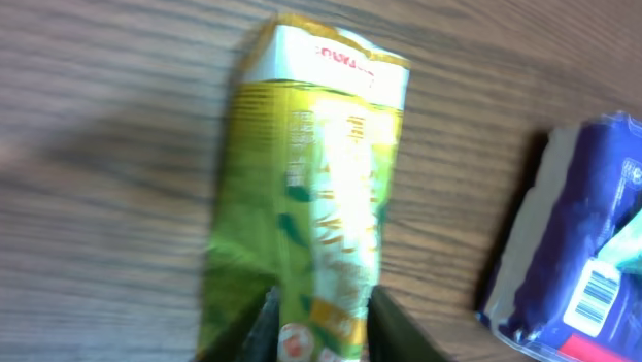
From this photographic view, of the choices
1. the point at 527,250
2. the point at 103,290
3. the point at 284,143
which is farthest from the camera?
the point at 527,250

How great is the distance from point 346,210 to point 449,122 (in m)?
0.109

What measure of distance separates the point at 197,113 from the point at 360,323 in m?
0.102

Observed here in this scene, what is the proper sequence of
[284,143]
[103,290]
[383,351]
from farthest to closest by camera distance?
[103,290] → [284,143] → [383,351]

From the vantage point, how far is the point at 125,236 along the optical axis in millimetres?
132

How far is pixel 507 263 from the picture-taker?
0.190 m

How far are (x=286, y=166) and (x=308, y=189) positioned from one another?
0.034 feet

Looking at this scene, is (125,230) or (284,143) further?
(125,230)

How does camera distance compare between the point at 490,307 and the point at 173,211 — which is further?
the point at 490,307

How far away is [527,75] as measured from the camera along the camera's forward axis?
0.672ft

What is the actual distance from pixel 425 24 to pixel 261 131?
0.118 m

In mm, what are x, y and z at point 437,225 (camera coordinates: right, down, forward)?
(66, 25, 188)

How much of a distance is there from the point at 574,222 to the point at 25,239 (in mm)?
238

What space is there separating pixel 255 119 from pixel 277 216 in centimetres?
3.4

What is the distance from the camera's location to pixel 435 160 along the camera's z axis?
0.184m

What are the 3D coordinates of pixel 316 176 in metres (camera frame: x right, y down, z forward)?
(-0.001, -0.001, 0.107)

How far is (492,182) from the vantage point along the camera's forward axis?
201 mm

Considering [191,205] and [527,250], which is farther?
[527,250]

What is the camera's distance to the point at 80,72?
0.404 ft

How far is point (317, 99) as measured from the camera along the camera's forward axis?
0.106 meters

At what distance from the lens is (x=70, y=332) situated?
128mm

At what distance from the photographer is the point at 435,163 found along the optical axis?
184 millimetres

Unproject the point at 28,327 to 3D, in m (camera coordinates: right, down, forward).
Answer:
(-0.108, 0.054, 0.123)
